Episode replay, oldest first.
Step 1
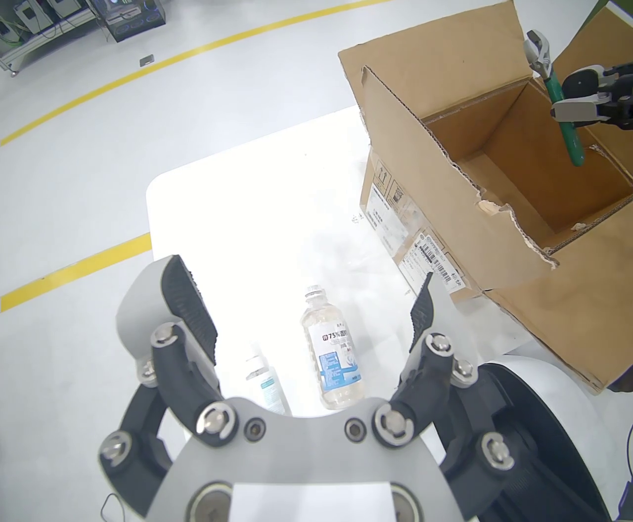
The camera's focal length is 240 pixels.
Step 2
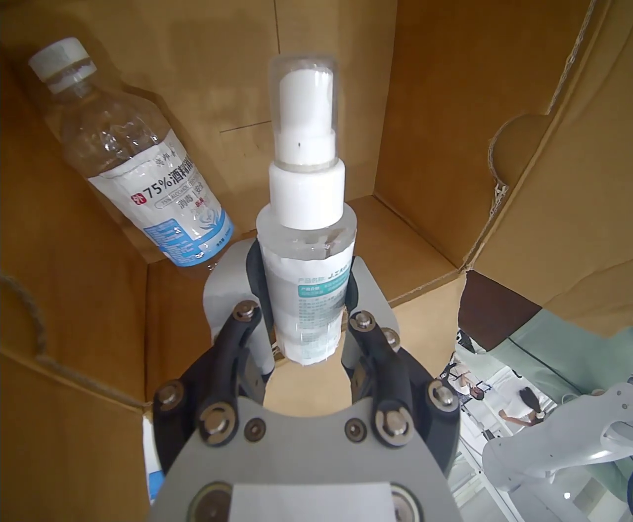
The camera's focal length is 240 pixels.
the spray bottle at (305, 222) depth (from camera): 9.2 centimeters
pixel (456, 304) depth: 24.3 centimeters
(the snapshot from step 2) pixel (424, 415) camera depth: 6.5 centimeters
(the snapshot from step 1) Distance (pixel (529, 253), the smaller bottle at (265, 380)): 35.0 centimeters
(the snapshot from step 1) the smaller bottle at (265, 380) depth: 35.8 centimeters
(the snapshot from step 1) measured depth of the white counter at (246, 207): 49.3 centimeters
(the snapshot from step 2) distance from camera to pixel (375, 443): 5.4 centimeters
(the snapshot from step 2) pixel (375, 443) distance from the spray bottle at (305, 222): 7.2 centimeters
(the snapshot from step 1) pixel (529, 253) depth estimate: 15.9 centimeters
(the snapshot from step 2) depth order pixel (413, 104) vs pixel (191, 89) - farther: pixel (413, 104)
